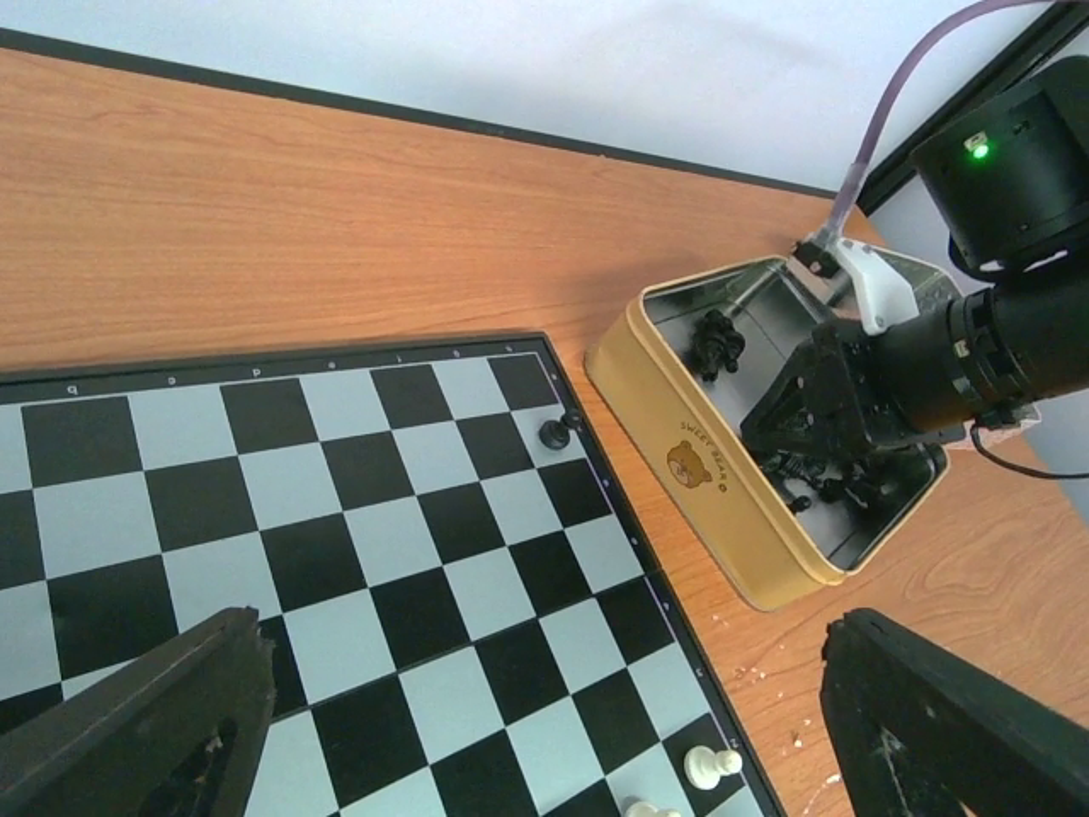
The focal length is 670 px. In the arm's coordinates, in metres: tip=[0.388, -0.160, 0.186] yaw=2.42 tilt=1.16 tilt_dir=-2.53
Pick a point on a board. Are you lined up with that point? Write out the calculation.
Board: at (451, 577)
Spot straight below the gripper: (311, 796)
Gap right in the picture ≈ 0.039 m
Gap up in the picture ≈ 0.080 m
Picture right, in the arm's axes = (cos(yaw), sin(yaw)) = (cos(2.42), sin(2.42)) = (-0.751, 0.661)
Picture up, in the arm's axes = (-sin(yaw), cos(yaw)) = (-0.661, -0.751)
Move = gap right × picture right + gap up × picture up = 0.039 × (-0.751, 0.661) + 0.080 × (-0.661, -0.751) = (-0.082, -0.034) m
New position = tip + move = (0.388, -0.160) + (-0.082, -0.034) = (0.306, -0.194) m
Distance to move = √((-0.082)² + (-0.034)²) = 0.089 m
Lined up (within 0.02 m)? 0.089 ≥ 0.02, so no
